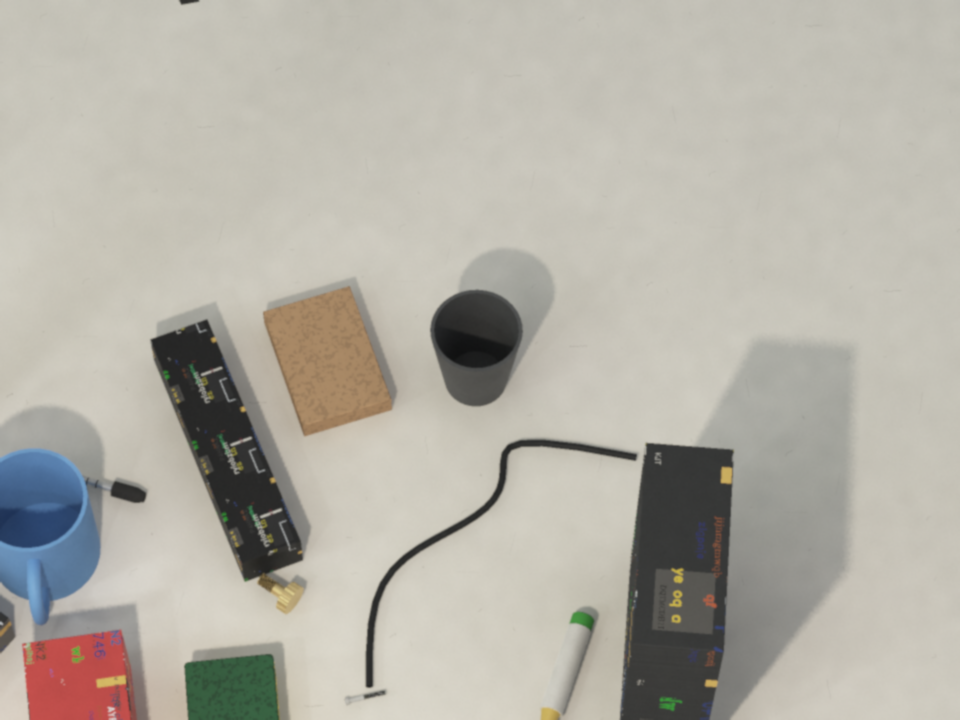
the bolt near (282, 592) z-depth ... 2.26 m
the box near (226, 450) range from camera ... 2.30 m
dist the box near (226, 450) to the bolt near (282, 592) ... 0.12 m
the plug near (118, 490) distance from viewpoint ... 2.31 m
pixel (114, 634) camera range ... 2.19 m
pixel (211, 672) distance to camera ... 2.22 m
